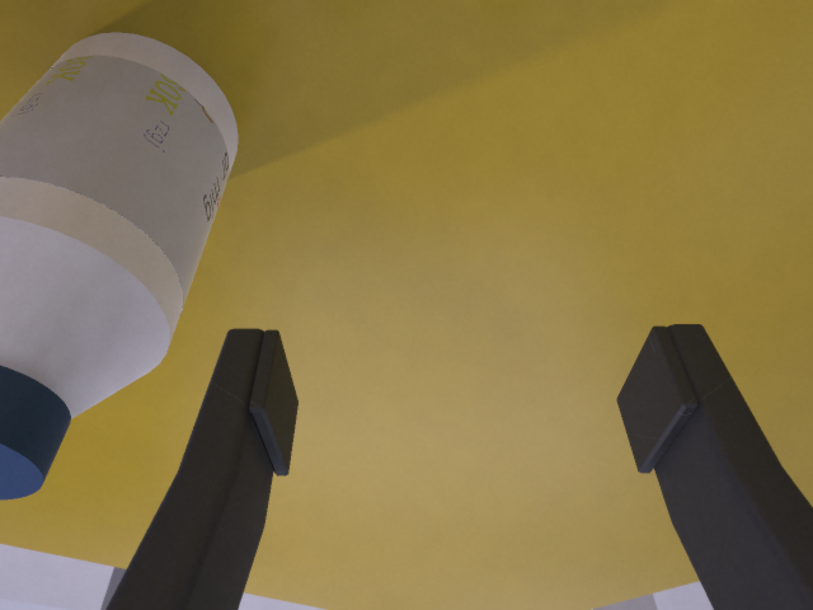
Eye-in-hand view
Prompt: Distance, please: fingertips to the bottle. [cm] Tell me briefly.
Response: Something like 7.9 cm.

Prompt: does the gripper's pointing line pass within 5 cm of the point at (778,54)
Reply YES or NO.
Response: NO

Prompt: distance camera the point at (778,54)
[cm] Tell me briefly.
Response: 16.3 cm from the camera.

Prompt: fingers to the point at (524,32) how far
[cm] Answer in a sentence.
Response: The gap is 10.6 cm.

